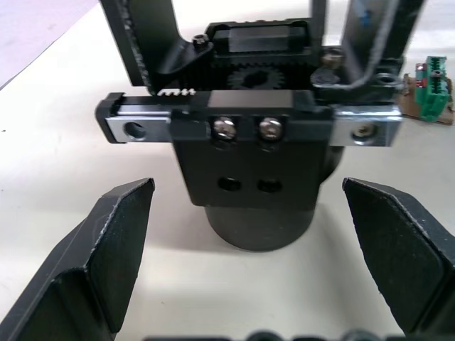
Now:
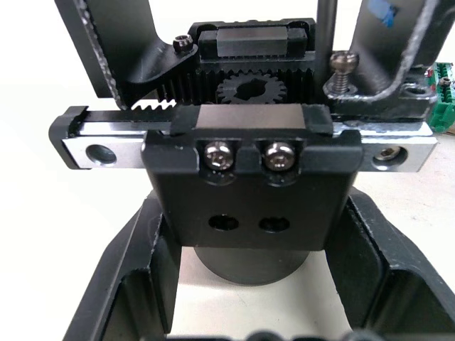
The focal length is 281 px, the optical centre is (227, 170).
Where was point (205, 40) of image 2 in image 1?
[219, 38]
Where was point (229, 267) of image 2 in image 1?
[235, 231]
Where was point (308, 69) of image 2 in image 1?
[305, 63]
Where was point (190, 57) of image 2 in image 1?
[206, 53]
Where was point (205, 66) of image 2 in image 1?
[219, 60]
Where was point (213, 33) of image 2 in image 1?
[226, 32]
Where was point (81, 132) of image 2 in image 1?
[119, 112]
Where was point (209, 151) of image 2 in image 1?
[217, 124]
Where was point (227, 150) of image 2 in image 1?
[231, 124]
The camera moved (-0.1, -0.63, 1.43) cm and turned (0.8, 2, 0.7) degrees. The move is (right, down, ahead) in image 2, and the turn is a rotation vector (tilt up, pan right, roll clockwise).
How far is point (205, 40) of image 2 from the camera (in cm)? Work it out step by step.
Match in image 1: (219, 38)
Lens distortion: small
Corrected for the turn = (219, 38) rotated by (-0.8, -2, -0.7) degrees = (208, 43)
Disparity in x = 208 − 205 = 3 px, too small to triangulate
Depth by eye ≈ 7.0 cm
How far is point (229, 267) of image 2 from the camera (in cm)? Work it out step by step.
Match in image 1: (235, 231)
Lens distortion: small
Corrected for the turn = (235, 231) rotated by (-0.8, -2, -0.7) degrees = (226, 235)
Disparity in y = 235 − 267 = -32 px
Pixels from centre = 235 − 170 = 65 px
Depth = (focal length × move down − pixels from centre × move ahead) / disparity = (281 × (-0.63) − 65 × 1.43) / (-32) = (-177.03 − 92.95) / (-32) = -269.98 / (-32) = 8.4 cm
